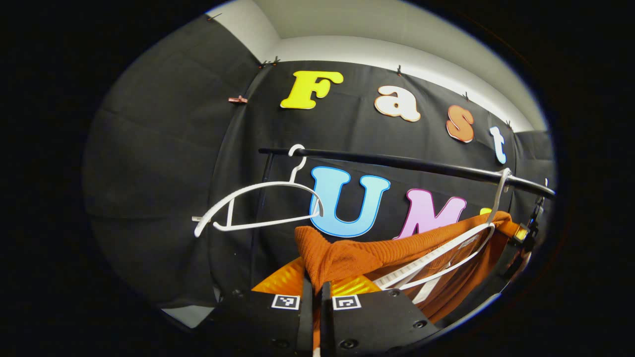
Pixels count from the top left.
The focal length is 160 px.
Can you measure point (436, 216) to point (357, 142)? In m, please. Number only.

0.534

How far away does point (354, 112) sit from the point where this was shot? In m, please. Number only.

0.673

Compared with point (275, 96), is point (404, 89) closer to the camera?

Yes.

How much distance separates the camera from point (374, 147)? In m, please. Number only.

0.648

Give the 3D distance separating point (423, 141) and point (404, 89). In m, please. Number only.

0.354

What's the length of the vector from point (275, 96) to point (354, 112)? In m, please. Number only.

0.463

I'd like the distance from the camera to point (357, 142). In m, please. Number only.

0.663

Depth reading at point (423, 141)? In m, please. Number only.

0.598

